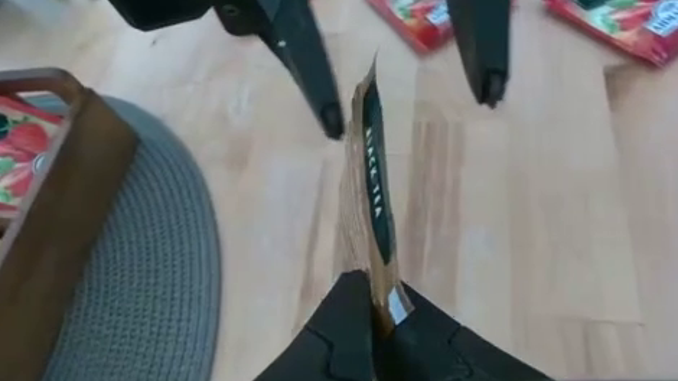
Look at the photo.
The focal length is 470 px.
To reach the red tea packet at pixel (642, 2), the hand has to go right.
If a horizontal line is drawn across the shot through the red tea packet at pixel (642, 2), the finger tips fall below it.
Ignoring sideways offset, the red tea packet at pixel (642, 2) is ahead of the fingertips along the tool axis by 6.4 inches.
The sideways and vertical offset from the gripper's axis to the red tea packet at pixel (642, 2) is 6.1 inches to the right and 2.8 inches up.
